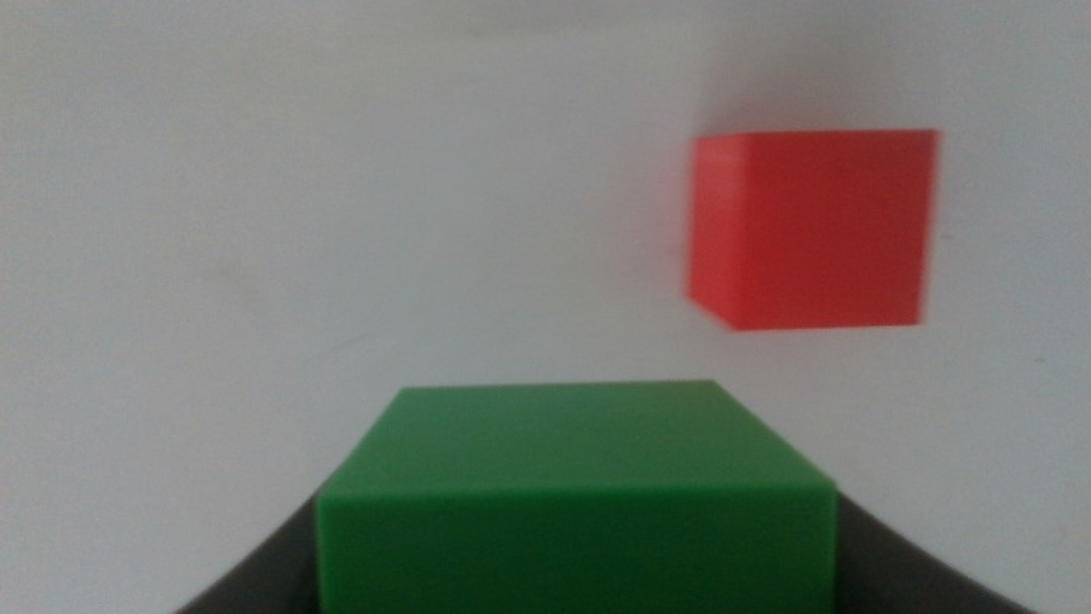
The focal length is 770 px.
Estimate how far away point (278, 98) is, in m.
0.21
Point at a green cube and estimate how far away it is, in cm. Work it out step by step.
Position in the image: (577, 502)
Opposite edges: (317, 497), (836, 497)
Apparent size = 836 − 317 = 519 px
Actual size ≈ 6.2 cm
Distance = focal length × actual size ÷ apparent size = 770 × 6.2 ÷ 519 = 9.2 cm
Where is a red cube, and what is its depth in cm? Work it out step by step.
Position in the image: (815, 229)
Opposite edges: (689, 230), (928, 230)
Apparent size = 928 − 689 = 239 px
Actual size ≈ 6.2 cm
Distance = focal length × actual size ÷ apparent size = 770 × 6.2 ÷ 239 = 20.0 cm
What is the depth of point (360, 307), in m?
0.23
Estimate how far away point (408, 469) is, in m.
0.10
